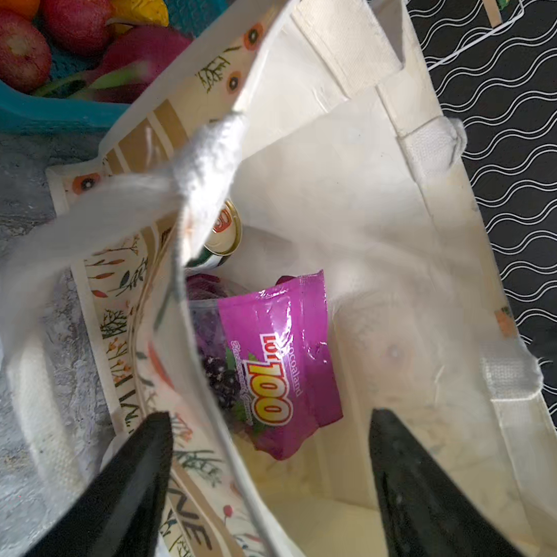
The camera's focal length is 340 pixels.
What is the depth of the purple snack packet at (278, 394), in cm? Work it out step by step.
True size ≈ 12.8 cm
Opposite edges: (256, 292), (292, 453)
Size in pixels = sqrt((292 - 256)^2 + (453 - 292)^2) = 165 px
Distance from the camera = focal length * true size / size in pixels = 340 * 12.8 / 165 = 26.4 cm
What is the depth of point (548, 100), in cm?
52.6
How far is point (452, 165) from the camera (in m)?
0.252
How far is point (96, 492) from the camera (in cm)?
6.6
